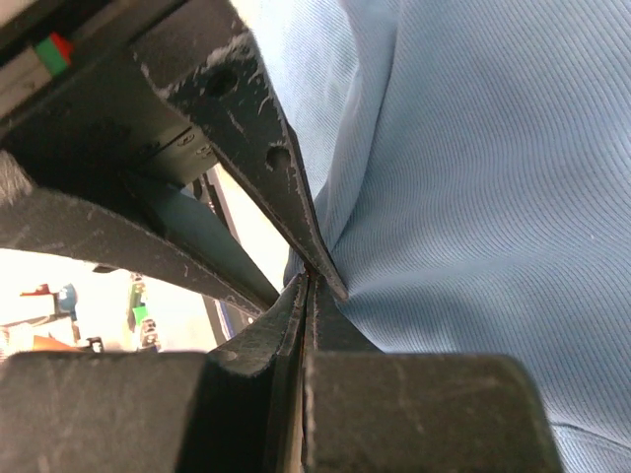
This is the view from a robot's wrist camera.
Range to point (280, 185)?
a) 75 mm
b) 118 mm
b
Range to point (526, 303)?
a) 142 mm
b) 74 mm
a
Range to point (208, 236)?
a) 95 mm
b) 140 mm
b
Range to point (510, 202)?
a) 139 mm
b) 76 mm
a
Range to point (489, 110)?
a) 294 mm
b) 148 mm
b
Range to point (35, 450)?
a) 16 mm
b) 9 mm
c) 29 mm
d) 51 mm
c
